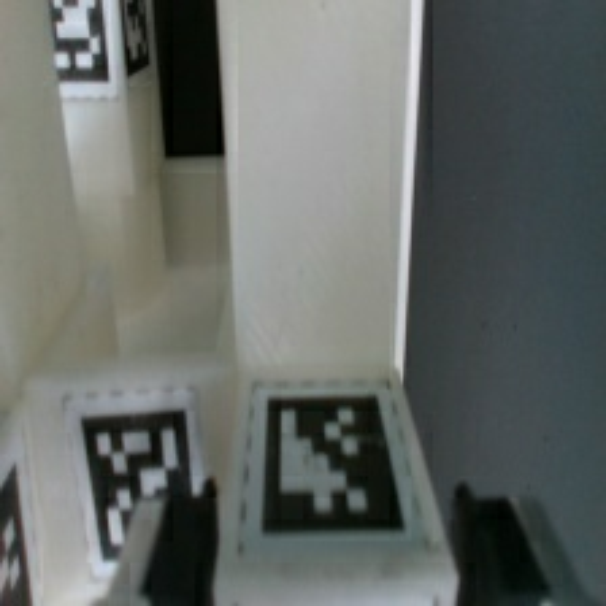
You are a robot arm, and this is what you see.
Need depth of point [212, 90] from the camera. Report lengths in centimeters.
The depth is 16.7 centimeters.
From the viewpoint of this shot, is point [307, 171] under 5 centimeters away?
No
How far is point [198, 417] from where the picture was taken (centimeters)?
The camera is 8.5 centimeters from point [198, 417].
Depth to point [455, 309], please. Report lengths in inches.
It's 7.4 inches away.
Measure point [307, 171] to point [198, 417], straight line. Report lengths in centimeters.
Somewhere around 3.5 centimeters.
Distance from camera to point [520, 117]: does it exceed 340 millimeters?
No
